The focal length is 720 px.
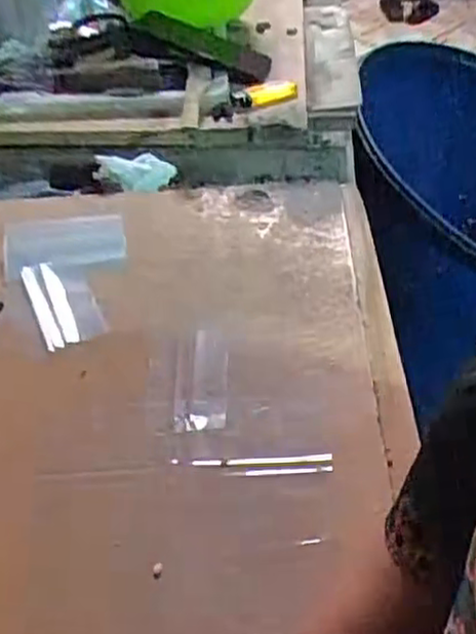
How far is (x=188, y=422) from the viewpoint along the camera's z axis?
1.810ft

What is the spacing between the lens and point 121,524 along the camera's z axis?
49.2cm

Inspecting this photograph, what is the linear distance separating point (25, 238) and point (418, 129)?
2.531 ft

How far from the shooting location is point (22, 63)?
3.004ft

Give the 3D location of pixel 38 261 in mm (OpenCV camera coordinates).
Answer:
(-190, -51, 716)

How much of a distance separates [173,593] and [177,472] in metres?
0.093

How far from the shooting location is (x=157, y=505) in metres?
0.499

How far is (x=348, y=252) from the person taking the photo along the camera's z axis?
699mm

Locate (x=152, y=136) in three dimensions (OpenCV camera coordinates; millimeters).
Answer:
(-95, -198, 851)

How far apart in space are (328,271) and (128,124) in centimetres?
31.2

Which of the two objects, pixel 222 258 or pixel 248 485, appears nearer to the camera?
pixel 248 485

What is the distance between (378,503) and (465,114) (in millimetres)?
952

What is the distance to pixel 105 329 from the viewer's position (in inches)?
25.03

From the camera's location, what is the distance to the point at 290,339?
615mm

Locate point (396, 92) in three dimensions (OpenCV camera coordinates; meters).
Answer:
(0.260, -0.361, 1.229)

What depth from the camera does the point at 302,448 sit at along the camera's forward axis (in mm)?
525

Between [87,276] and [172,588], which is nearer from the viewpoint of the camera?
[172,588]

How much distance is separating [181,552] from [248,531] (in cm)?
4.8

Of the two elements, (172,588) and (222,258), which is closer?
(172,588)

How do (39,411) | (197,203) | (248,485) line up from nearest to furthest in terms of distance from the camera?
(248,485) < (39,411) < (197,203)

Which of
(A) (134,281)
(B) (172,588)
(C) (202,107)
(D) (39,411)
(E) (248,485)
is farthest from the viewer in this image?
(C) (202,107)

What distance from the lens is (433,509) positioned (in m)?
0.324

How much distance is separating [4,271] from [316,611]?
1.485 feet
